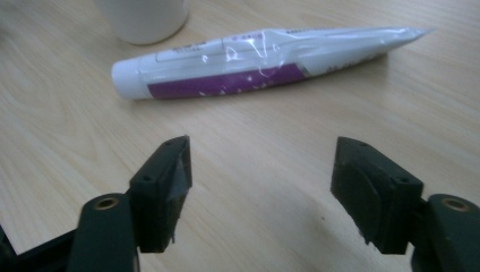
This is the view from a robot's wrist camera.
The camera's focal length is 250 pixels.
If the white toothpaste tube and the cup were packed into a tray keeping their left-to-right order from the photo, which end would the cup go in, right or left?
left
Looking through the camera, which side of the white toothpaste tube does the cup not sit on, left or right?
right
